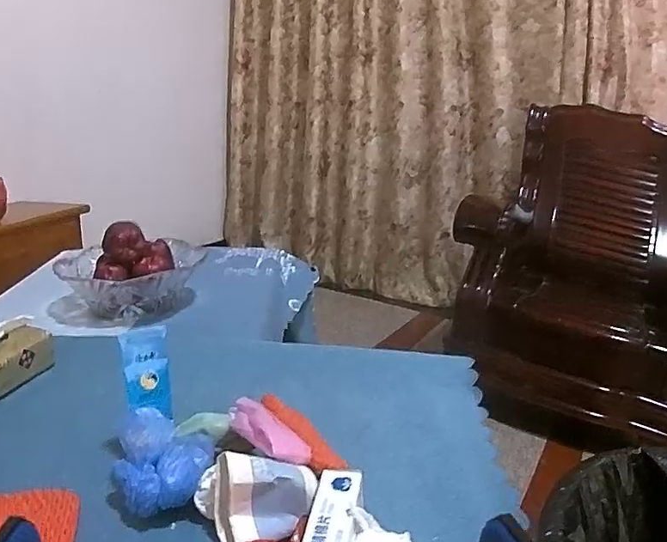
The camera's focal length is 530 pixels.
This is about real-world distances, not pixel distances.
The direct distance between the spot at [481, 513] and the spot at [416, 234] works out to 2.07 metres.
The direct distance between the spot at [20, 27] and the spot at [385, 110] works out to 1.59 metres.
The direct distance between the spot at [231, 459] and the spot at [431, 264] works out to 2.15 metres.
